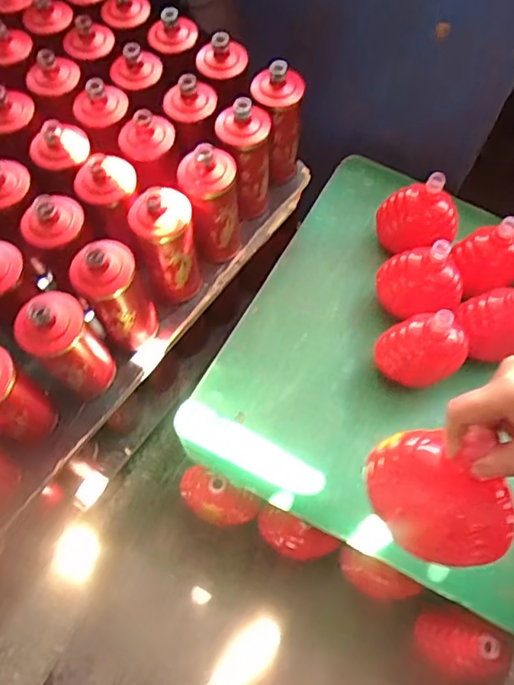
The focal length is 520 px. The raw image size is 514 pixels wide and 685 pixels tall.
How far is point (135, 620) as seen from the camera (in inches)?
34.47

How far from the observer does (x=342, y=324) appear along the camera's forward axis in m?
0.923

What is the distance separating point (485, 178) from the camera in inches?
51.68

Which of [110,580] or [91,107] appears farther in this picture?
[110,580]

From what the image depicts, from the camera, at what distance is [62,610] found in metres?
0.990

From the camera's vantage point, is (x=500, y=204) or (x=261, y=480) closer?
(x=261, y=480)

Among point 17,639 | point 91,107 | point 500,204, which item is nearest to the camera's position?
point 91,107

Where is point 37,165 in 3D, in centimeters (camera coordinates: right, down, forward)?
(-31.1, -25.2, 74.3)

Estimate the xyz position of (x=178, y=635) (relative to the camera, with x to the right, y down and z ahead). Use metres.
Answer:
(-0.130, 0.488, 0.870)

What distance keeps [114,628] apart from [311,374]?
0.537 m

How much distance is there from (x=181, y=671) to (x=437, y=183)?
89.5 centimetres

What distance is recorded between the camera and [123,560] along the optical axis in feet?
2.949

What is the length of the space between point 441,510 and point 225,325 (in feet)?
2.350

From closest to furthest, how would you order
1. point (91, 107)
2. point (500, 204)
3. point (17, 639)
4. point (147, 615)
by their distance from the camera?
point (91, 107), point (147, 615), point (17, 639), point (500, 204)

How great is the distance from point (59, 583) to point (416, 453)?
84.4 centimetres

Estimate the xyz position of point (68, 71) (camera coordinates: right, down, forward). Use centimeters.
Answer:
(-28.8, -41.3, 79.7)

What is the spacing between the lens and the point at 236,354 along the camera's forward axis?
86.9 centimetres

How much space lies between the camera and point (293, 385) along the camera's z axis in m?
0.861

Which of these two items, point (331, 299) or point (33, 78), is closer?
point (33, 78)

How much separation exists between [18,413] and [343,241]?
25.64 inches

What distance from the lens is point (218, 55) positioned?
2.682 ft

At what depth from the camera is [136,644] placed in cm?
86.4

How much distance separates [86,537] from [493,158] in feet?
4.032
